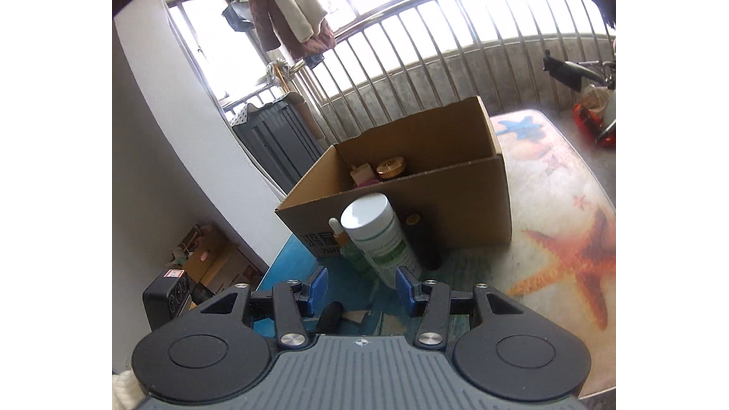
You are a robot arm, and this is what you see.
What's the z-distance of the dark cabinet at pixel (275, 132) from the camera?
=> 47.2 inches
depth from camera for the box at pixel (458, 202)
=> 9.1 inches
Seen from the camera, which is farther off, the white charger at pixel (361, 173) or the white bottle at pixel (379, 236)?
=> The white charger
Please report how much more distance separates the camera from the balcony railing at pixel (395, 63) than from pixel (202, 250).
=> 23.2 inches
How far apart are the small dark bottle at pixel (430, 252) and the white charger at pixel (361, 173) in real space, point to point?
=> 9.7 inches
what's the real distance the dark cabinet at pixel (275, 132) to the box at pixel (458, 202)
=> 47.7 inches
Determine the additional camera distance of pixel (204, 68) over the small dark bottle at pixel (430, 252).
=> 41.6 inches
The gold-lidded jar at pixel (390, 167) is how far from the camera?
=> 16.5 inches
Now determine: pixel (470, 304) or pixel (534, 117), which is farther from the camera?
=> Pixel (534, 117)
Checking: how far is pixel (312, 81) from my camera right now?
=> 72.7 inches
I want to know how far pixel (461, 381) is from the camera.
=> 1.6 inches
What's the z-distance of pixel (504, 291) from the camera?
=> 7.9 inches
